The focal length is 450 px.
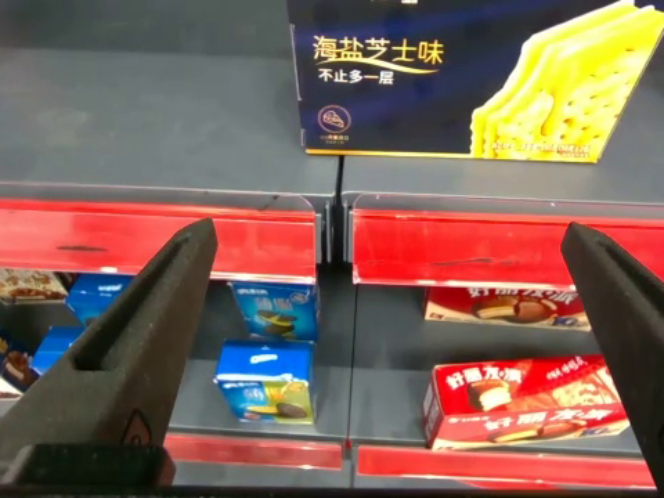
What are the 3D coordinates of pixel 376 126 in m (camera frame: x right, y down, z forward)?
(0.024, -0.064, 0.233)

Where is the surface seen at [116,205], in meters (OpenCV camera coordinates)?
(-0.110, -0.022, 0.239)

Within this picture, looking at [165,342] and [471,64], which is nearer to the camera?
[165,342]

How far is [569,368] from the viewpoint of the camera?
46.9 centimetres

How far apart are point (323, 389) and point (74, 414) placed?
533mm

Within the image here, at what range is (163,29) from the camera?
1.130 ft

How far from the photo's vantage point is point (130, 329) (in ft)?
0.28

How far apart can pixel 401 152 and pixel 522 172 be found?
0.07m

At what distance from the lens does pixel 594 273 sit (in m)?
0.10

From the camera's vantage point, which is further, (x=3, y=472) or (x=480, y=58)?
(x=480, y=58)

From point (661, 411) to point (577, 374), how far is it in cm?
44.7

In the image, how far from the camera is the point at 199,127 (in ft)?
0.89

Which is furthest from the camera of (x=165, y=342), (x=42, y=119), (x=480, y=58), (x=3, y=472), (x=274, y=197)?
(x=42, y=119)

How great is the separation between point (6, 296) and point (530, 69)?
2.319 ft

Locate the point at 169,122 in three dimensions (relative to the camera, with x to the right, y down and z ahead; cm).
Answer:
(-9.7, -7.6, 27.7)

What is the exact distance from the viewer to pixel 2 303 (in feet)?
2.11

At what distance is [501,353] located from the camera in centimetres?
58.7

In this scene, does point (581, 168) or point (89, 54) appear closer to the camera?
point (581, 168)

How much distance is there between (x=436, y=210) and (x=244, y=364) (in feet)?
1.04

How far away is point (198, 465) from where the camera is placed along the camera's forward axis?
1.896 feet

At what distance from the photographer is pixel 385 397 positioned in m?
0.57

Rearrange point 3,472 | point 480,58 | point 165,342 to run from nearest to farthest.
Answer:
point 3,472 < point 165,342 < point 480,58

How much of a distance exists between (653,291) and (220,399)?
547mm
